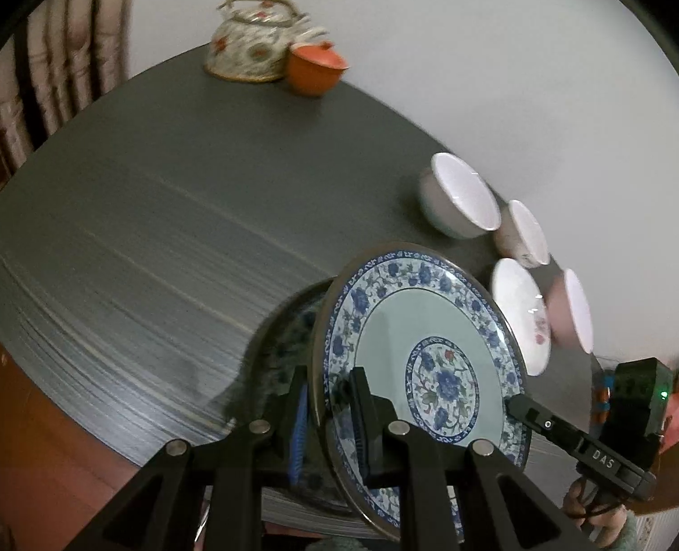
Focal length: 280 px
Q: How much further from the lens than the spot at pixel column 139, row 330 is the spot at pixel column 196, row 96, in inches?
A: The depth of the spot at pixel column 196, row 96 exceeds that of the spot at pixel column 139, row 330 by 4.6 inches.
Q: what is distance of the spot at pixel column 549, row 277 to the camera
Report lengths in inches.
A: The z-distance from the camera to the spot at pixel column 549, row 277 is 19.5 inches.
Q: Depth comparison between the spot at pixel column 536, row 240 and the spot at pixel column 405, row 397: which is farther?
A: Between the spot at pixel column 536, row 240 and the spot at pixel column 405, row 397, the more distant from the lens is the spot at pixel column 536, row 240.
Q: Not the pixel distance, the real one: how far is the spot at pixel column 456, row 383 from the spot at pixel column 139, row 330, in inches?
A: The real-world distance between the spot at pixel column 456, row 383 and the spot at pixel column 139, row 330 is approximately 8.9 inches.
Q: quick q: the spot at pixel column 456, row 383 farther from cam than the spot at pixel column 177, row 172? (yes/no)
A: no
